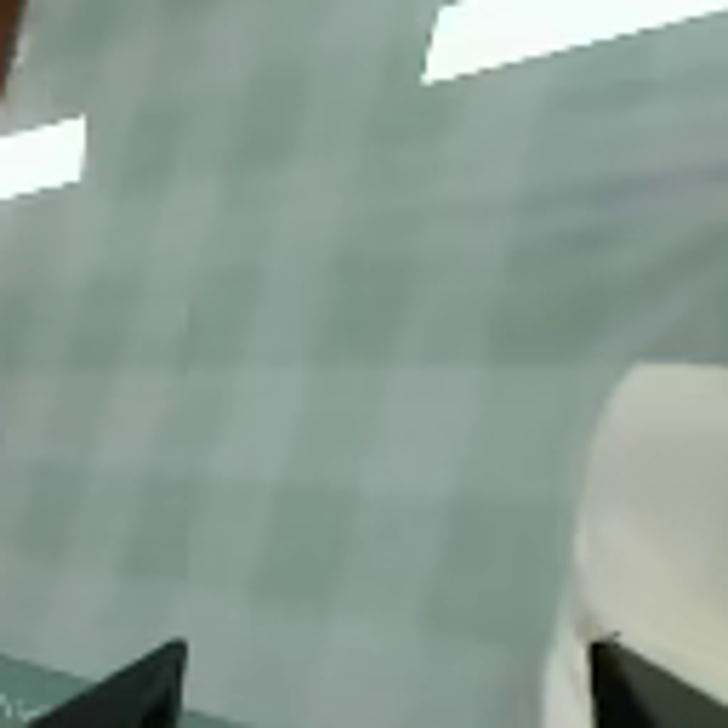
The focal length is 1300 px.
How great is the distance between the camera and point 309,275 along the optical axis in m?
0.459

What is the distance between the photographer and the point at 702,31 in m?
0.362

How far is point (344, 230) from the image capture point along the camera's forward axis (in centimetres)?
45.2

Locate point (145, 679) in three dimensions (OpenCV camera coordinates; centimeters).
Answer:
(-2.9, 4.3, 17.4)

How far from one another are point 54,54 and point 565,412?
1.363 feet

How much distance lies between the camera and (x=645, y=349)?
0.343 meters

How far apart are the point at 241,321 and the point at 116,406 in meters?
0.077

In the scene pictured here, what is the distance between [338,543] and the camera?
40.7 cm

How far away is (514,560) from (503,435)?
37mm

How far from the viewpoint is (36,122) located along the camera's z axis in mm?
659

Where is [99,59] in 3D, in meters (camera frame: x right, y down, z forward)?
(-0.126, -0.145, 0.629)

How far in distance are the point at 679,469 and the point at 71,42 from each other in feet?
1.463

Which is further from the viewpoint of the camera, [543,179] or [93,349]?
[93,349]

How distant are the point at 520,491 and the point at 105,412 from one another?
0.226m

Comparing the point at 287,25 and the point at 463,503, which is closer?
the point at 463,503

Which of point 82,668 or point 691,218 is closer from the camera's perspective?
point 691,218

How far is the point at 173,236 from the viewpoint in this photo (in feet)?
1.743

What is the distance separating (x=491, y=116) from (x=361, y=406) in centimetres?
10.0

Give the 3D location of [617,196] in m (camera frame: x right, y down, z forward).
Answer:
(0.071, -0.047, 0.365)

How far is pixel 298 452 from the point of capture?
0.434m

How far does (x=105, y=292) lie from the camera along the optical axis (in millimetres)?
558
